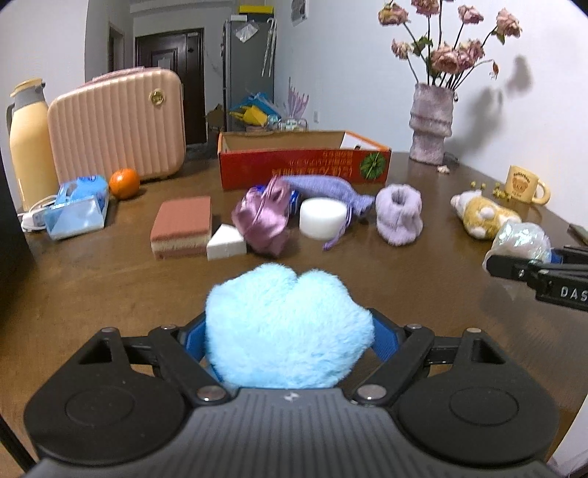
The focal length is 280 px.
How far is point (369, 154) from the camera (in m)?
0.488
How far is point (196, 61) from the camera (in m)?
3.631
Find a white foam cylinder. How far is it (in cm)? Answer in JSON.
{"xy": [322, 217], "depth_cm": 32.4}
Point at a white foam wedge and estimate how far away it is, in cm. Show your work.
Pixel: (226, 242)
Edges: (207, 243), (243, 238)
Span in pixels = sqrt((243 - 207)**2 + (243 - 238)**2) = 36 px
Physical span ~ 4.0 cm
Depth = focal length * physical span / span in pixels = 280 * 4.0 / 36 = 31.1 cm
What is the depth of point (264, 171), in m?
0.463
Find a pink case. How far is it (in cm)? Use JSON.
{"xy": [117, 124], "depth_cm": 42.5}
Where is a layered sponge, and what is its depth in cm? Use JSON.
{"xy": [182, 228], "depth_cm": 28.9}
